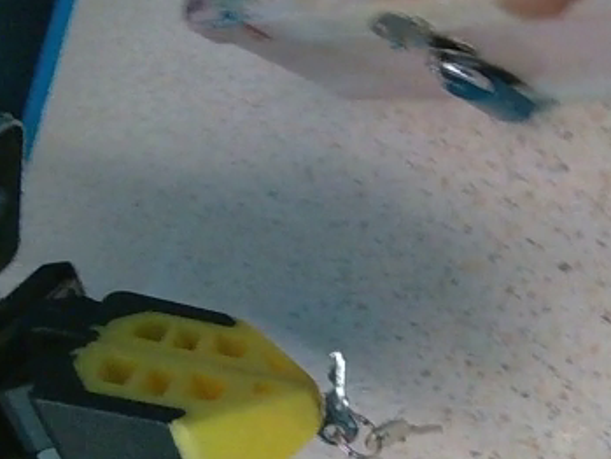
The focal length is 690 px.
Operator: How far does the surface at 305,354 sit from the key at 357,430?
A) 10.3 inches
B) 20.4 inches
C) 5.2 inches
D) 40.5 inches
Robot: C) 5.2 inches
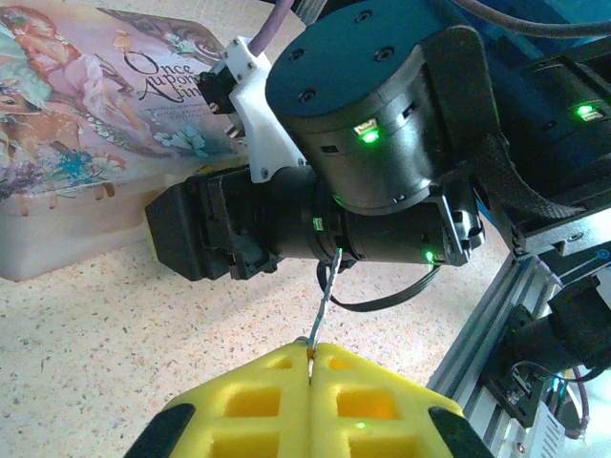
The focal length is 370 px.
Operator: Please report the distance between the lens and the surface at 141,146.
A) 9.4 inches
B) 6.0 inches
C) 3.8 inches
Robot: A) 9.4 inches
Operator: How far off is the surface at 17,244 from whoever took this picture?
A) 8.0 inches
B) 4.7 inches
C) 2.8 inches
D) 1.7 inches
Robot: A) 8.0 inches
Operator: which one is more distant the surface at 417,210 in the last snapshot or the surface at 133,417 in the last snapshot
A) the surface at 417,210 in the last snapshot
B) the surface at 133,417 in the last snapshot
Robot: B) the surface at 133,417 in the last snapshot
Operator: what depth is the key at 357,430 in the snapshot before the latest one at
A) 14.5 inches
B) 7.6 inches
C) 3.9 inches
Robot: B) 7.6 inches
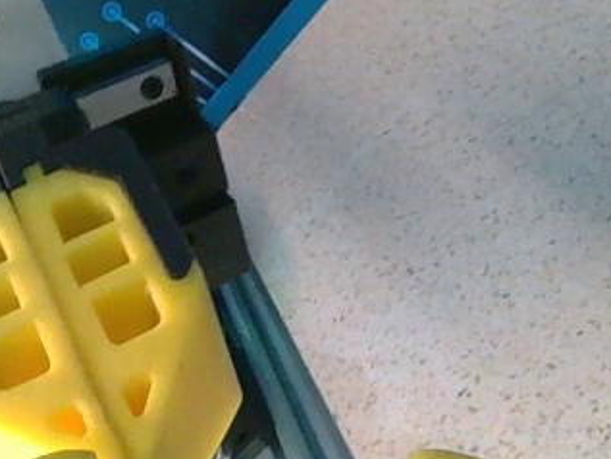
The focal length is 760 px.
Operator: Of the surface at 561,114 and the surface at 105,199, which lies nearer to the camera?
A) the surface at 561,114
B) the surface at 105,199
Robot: B) the surface at 105,199
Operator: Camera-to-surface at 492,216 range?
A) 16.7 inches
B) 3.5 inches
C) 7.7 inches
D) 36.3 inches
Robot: A) 16.7 inches
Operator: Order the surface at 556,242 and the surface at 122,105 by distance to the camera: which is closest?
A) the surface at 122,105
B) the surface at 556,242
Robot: A) the surface at 122,105
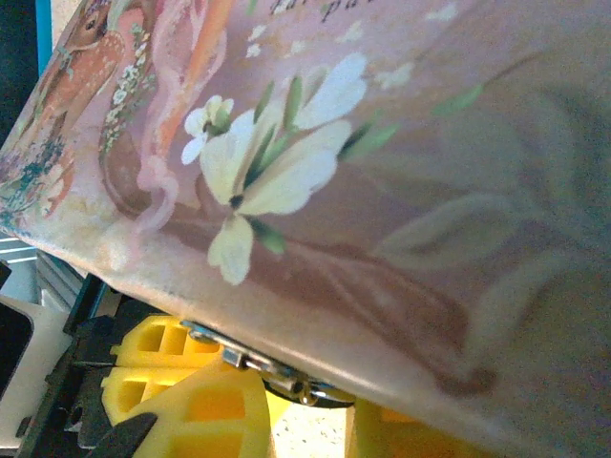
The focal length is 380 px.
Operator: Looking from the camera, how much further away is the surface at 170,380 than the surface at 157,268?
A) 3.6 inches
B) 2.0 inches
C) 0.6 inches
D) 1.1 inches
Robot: B) 2.0 inches
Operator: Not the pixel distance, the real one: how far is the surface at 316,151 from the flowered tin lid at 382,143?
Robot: 0.5 inches.
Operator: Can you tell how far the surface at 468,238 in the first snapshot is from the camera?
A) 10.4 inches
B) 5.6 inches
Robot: A) 10.4 inches
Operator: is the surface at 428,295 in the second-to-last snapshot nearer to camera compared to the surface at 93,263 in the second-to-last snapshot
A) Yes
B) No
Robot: B) No
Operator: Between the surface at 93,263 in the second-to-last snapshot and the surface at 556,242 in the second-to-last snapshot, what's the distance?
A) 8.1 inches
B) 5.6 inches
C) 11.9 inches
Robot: C) 11.9 inches
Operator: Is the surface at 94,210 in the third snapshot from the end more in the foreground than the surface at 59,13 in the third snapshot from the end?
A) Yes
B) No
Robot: A) Yes
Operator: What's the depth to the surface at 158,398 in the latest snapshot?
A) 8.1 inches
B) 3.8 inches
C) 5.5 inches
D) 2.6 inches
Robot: D) 2.6 inches
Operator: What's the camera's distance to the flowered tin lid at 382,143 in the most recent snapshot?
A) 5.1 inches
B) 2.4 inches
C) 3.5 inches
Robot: B) 2.4 inches
